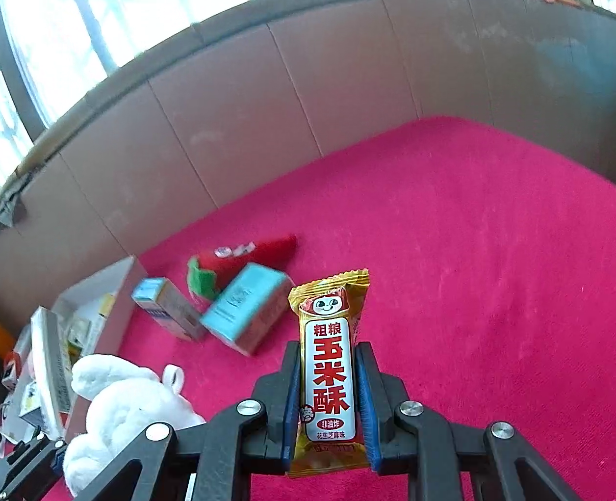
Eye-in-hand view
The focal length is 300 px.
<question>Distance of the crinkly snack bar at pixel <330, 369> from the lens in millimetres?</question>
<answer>Roughly 102 mm</answer>
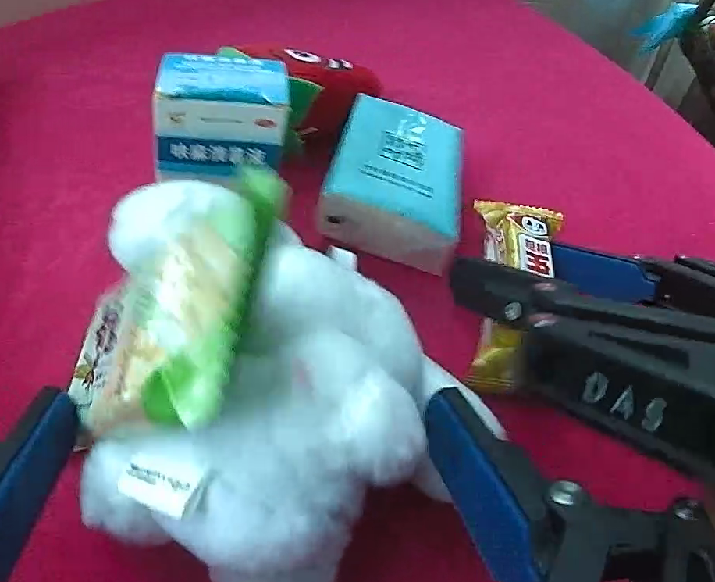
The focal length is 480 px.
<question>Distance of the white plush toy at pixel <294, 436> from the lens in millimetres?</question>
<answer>Roughly 88 mm</answer>
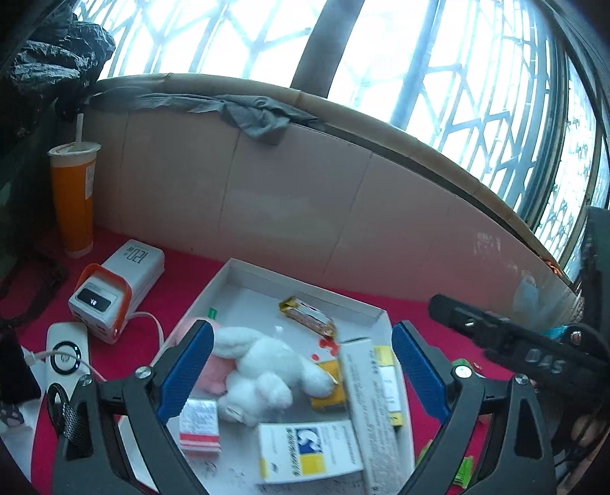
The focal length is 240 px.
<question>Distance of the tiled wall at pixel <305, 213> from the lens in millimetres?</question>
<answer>Roughly 365 mm</answer>
